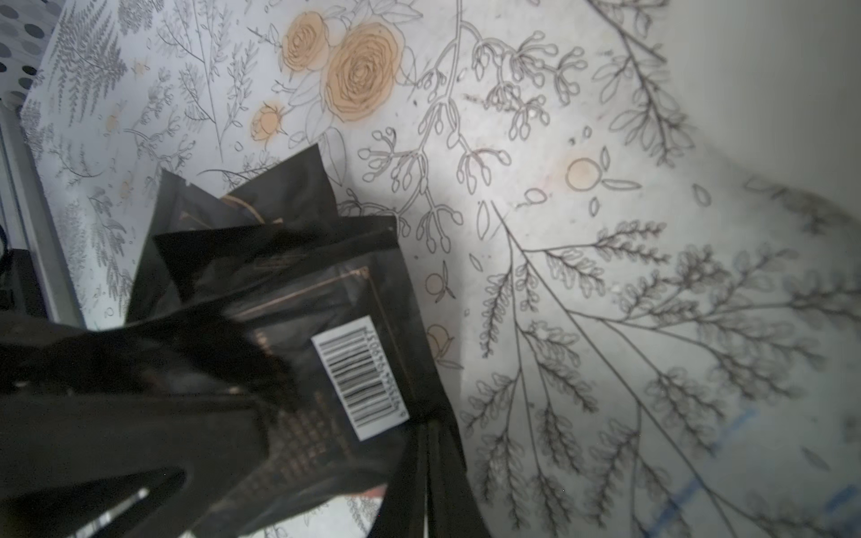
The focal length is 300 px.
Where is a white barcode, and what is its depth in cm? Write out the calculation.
Location: (348, 346)
Opposite edges: (339, 326), (385, 430)
Size in pixels = sqrt((385 - 339)^2 + (430 - 326)^2) = 114 px
Physical size ≈ 3.4 cm
Depth = focal length * physical size / size in pixels = 300 * 3.4 / 114 = 8.9 cm
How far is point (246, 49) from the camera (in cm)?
15.8
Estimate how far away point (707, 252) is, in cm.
7.4
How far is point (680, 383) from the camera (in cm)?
7.4
